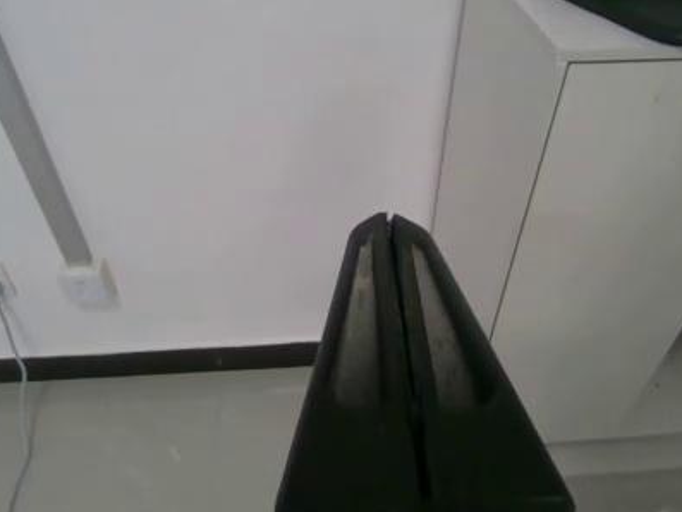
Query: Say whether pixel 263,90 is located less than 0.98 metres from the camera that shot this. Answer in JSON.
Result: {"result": true}
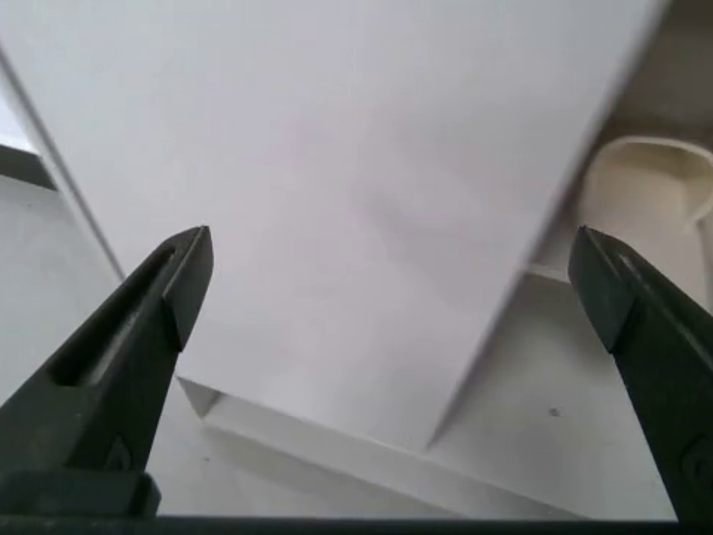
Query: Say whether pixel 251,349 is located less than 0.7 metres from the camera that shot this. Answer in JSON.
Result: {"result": true}
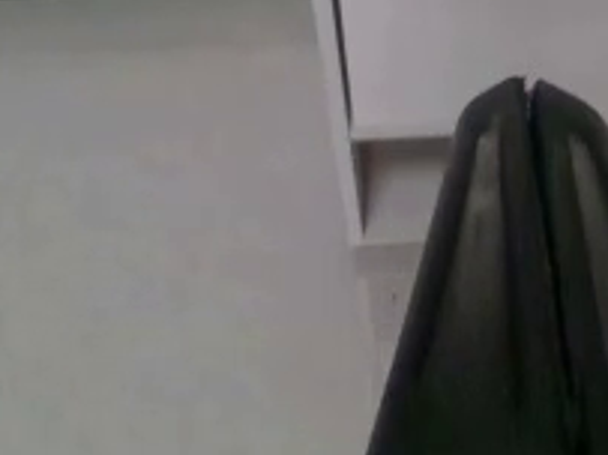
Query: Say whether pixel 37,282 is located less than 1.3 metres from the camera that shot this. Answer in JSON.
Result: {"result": true}
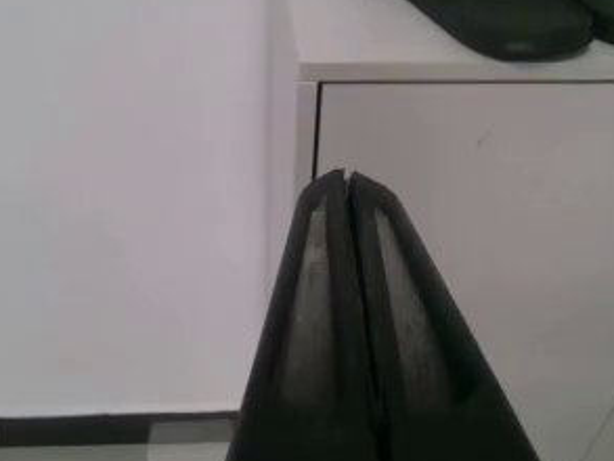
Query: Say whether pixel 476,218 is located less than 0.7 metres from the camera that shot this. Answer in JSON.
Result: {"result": true}
